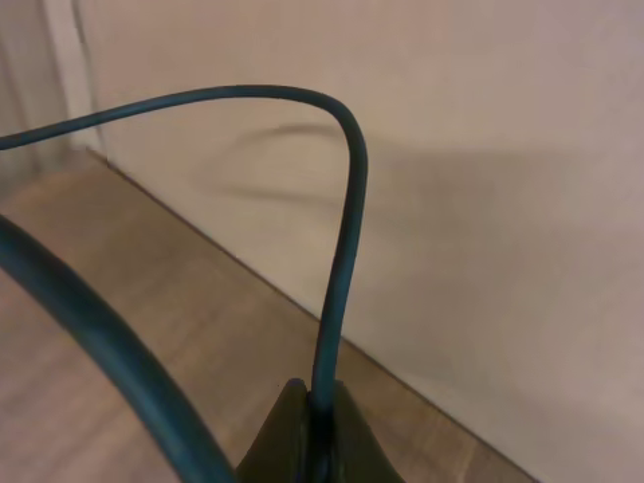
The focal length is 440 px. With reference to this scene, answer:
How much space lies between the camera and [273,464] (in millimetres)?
59

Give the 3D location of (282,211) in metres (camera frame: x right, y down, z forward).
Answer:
(-0.025, -0.019, 0.278)

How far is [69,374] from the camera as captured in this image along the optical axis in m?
0.27

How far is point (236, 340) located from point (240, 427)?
0.193ft

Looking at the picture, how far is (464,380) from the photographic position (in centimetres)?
28.0

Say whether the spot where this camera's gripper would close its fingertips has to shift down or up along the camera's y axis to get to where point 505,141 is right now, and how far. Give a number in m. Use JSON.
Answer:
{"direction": "up", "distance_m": 0.074}

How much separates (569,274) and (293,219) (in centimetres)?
15.6

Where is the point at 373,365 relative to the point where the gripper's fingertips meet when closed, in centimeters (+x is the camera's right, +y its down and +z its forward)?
(4.0, 5.8, 23.1)

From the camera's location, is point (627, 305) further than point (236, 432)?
No

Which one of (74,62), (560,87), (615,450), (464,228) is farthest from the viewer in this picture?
(74,62)

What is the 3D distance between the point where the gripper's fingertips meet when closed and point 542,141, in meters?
0.13

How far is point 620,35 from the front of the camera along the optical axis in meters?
0.13

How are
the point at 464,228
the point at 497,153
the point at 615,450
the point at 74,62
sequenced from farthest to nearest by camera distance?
the point at 74,62
the point at 615,450
the point at 464,228
the point at 497,153

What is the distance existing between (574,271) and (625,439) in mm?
116

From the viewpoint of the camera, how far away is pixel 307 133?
225 millimetres

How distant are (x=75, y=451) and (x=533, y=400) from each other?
266 millimetres

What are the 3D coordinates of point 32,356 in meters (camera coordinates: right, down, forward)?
(-0.179, 0.071, 0.266)

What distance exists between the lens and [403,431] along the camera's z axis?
11.96 inches

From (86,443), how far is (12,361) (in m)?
0.07

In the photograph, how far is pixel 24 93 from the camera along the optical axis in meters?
0.30

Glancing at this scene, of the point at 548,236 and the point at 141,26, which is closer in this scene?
the point at 548,236

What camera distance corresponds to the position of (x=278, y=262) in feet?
1.03

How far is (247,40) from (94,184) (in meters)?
0.21

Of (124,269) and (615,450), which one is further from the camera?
(124,269)

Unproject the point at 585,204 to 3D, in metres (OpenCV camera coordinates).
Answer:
(0.102, -0.014, 0.168)

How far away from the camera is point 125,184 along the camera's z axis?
1.170 feet

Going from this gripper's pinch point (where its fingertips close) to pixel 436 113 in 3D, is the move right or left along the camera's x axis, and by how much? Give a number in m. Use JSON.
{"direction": "right", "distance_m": 0.048}
